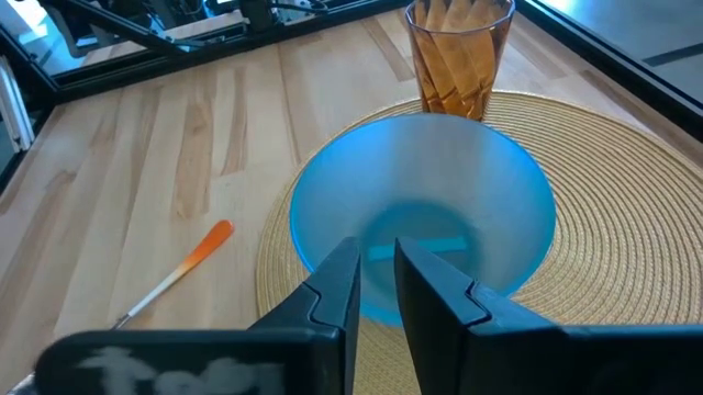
From where the camera stands, is pixel x=207, y=238 or pixel x=654, y=301 closer?
Answer:
pixel x=654, y=301
Find the real distance, not the image one, between pixel x=32, y=131 and pixel x=519, y=42. I need it in centimetres. Digits only.
Answer:
69.4
What's the depth of the bowl at x=439, y=187 in this frame? I need it in centimetres. Digits only.
Answer:
31.1
In this picture, how far from the camera is pixel x=32, y=131? I need it in centimetres. Digits only.
Answer:
51.6
depth from camera for pixel x=621, y=100
I need it in centimetres. Digits only.
Answer:
35.8
